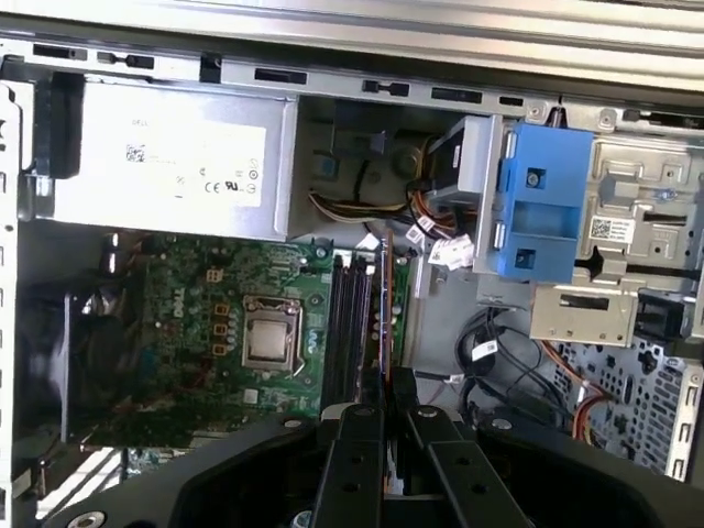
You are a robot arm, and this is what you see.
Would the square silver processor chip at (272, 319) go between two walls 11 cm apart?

Yes.

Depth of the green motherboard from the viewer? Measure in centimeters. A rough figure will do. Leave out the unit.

39

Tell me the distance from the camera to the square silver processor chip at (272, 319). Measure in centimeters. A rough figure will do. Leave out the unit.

39

